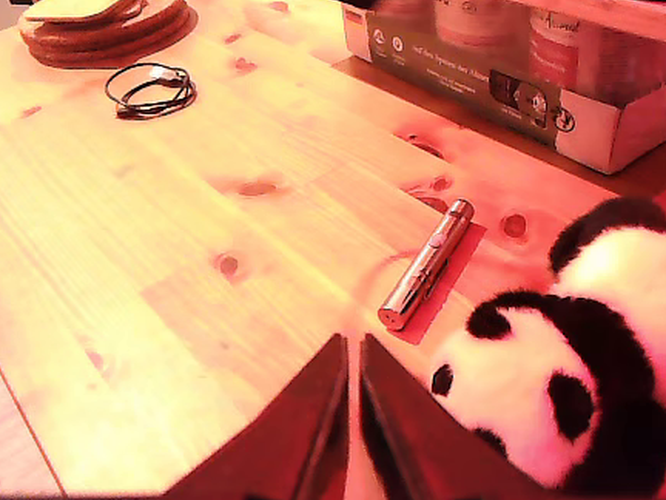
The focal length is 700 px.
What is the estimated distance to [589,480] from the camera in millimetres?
296

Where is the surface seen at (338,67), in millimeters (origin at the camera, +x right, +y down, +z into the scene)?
(5, -180, 677)

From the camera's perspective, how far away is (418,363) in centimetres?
38.7

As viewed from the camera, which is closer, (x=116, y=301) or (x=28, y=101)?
(x=116, y=301)

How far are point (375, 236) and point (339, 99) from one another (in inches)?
7.90

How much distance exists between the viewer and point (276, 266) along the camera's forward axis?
464mm

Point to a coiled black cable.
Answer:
[150,90]

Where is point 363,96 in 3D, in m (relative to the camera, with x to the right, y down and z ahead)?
(0.027, -0.139, 0.627)

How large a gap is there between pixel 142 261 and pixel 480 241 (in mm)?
230

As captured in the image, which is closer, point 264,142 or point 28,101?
point 264,142

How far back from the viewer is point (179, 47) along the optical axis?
0.77m

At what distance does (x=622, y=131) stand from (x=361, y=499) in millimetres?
298

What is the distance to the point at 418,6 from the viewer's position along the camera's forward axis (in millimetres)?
575

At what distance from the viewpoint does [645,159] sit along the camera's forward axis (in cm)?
50.1

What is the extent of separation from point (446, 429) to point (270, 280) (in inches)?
14.30

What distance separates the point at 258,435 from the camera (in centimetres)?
9.4

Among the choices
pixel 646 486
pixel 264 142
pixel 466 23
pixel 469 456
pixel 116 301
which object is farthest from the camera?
pixel 264 142

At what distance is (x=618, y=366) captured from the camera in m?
0.30
